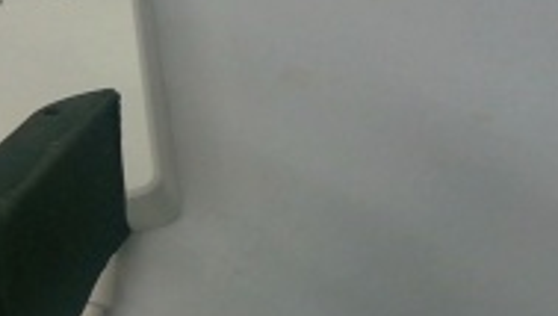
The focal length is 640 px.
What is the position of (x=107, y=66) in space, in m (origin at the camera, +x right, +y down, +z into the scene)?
(-0.048, -0.026, 0.181)

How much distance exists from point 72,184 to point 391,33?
14.7 cm

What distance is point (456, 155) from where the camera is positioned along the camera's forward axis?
0.19 meters

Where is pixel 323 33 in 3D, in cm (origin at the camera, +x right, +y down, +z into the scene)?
(1.5, -4.1, 21.0)

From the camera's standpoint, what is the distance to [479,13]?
210 mm

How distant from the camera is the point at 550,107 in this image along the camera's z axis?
0.19 m

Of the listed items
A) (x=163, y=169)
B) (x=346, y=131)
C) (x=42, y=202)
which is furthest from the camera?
(x=346, y=131)

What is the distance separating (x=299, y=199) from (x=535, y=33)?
96 millimetres

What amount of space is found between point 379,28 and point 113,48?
3.38 inches

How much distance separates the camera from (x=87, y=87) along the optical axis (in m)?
0.18

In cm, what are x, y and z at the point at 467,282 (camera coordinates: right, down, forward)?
(5.0, 3.2, 17.3)

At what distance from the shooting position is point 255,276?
177 mm

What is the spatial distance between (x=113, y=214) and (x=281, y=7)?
0.14 meters

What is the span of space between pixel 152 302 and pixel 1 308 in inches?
4.26

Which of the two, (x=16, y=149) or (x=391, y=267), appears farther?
(x=391, y=267)

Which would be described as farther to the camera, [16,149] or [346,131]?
[346,131]

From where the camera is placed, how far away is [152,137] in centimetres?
17.3

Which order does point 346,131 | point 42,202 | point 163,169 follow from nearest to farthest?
point 42,202 < point 163,169 < point 346,131

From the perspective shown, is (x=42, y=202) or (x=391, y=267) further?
(x=391, y=267)

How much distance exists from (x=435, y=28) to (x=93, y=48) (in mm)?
109

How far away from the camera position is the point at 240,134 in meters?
0.20

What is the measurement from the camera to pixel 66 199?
82mm

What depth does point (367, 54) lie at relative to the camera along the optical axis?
0.674 feet
